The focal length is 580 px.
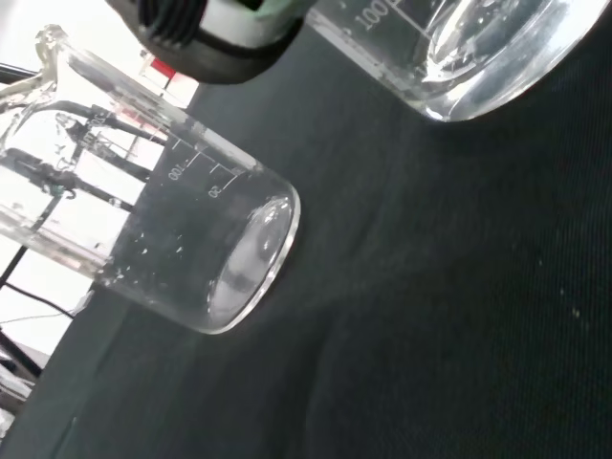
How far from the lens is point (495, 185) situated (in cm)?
12.0

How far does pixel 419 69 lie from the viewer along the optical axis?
0.449 ft

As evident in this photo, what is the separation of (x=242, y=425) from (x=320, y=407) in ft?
0.114

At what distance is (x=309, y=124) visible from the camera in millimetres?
248

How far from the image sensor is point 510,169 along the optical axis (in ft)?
0.391

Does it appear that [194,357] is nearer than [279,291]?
No

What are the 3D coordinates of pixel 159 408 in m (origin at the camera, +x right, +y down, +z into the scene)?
(-0.055, 0.066, 0.216)

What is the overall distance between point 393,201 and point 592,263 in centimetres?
6.7

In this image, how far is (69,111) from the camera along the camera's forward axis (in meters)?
0.166

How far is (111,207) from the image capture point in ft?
0.577

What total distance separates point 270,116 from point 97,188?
156mm

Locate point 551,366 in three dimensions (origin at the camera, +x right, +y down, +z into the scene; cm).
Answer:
(3.6, 2.0, 8.7)

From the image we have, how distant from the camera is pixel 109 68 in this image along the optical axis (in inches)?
7.04

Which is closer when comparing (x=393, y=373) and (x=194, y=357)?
(x=393, y=373)

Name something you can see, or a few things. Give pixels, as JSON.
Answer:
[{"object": "free beaker", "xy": [183, 249]}, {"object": "held beaker", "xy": [469, 57]}]

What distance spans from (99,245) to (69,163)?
26 millimetres

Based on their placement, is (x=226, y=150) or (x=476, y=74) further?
(x=226, y=150)

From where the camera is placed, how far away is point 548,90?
0.402ft
